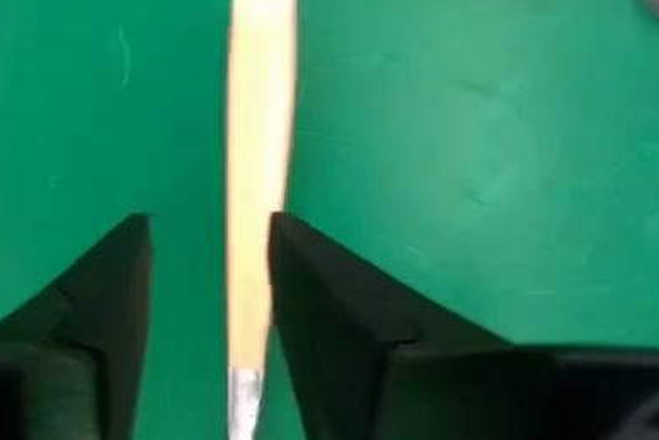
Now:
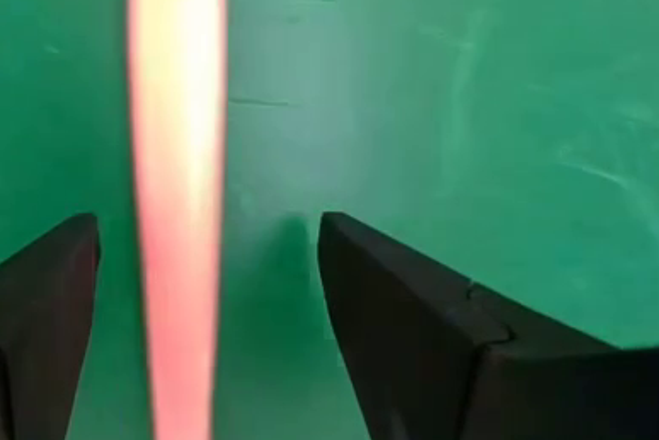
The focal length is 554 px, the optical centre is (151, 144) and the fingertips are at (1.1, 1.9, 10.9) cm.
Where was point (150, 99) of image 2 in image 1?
[236, 135]
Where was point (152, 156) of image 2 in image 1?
[236, 178]
